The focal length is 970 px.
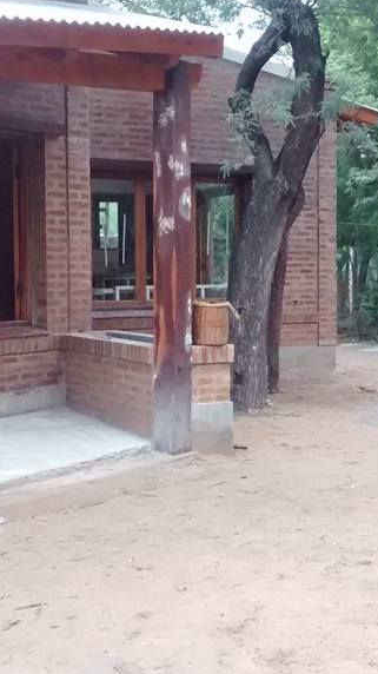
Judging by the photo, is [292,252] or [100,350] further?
[292,252]

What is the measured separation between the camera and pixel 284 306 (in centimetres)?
1361

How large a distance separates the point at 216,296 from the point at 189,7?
3939 mm

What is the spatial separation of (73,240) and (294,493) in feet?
13.0

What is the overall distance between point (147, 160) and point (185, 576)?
764 centimetres

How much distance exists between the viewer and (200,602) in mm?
4912

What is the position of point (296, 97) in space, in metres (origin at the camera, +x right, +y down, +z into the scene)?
(1.25, -2.80, 11.20)

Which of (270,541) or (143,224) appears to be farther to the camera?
(143,224)

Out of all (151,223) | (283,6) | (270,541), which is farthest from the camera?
(151,223)

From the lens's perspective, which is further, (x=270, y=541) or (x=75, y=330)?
(x=75, y=330)

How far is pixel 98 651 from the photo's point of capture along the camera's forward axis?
4.34 m

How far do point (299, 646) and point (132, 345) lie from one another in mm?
4485

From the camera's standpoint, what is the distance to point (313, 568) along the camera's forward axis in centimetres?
541

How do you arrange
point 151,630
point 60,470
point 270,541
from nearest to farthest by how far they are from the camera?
point 151,630, point 270,541, point 60,470

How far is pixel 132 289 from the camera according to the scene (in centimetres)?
1251

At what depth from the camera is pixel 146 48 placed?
23.3 ft

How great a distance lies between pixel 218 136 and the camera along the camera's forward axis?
41.7 ft

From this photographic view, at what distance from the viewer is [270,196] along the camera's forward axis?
1126cm

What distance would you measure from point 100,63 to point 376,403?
5.93 metres

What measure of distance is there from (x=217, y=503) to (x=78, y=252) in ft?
12.9

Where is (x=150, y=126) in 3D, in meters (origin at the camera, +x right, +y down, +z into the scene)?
(-0.49, -2.64, 12.12)

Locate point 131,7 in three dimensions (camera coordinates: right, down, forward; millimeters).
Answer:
(-874, -4966, 14486)

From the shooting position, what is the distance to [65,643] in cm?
443
